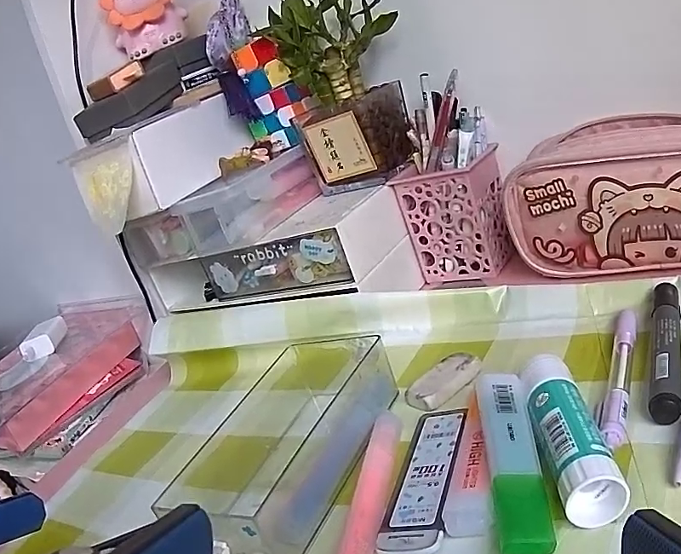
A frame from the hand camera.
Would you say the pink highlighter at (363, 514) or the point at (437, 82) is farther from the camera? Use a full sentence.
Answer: When the pink highlighter at (363, 514) and the point at (437, 82) are compared by camera distance, the farther is the point at (437, 82).
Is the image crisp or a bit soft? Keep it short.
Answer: A bit soft, fine text smeared
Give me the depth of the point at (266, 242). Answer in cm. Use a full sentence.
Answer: From the lens, the point at (266, 242) is about 50.2 cm away.
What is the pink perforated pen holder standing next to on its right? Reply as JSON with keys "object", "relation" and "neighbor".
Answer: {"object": "pink perforated pen holder", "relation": "left of", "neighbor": "pink pencil case"}
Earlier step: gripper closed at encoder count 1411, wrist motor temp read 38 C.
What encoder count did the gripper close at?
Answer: 1411 counts
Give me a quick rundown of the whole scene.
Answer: A desk with a green and white checked cover holds a clear empty-looking case, highlighters, a glue stick, pens and other stationery in front. Behind them are storage boxes with a potted plant and a colorful cube puzzle on top, plus a pen holder and a pencil case. Dark gripper parts show along the bottom edge.
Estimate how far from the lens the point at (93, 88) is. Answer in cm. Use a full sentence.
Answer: Looking through the camera, the point at (93, 88) is about 52.0 cm away.
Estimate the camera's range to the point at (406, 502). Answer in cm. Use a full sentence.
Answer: The camera sees the point at (406, 502) at a depth of 29.8 cm.
